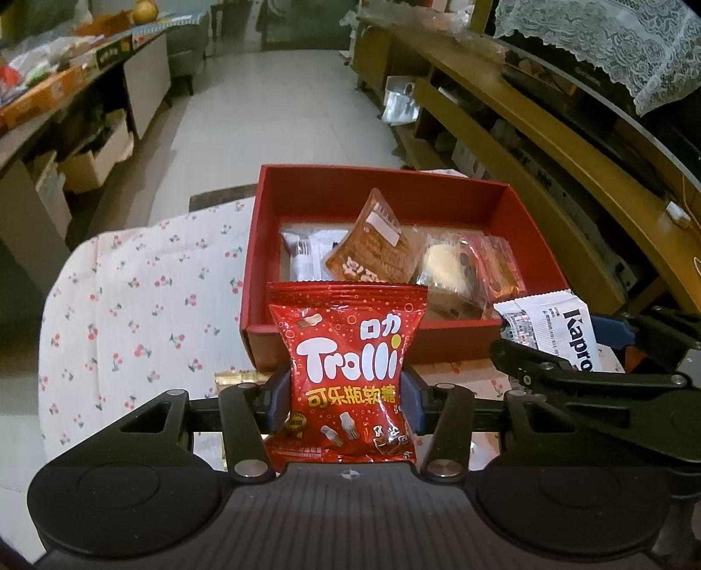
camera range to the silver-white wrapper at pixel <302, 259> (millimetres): 288
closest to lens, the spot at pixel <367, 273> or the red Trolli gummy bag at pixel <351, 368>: red Trolli gummy bag at pixel <351, 368>
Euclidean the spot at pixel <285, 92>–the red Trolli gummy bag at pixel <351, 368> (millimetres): 1553
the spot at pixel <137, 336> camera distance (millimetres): 252
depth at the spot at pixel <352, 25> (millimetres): 1341
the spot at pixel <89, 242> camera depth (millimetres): 281
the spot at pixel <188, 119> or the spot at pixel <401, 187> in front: spot at pixel <401, 187>
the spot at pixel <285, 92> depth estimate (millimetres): 1307
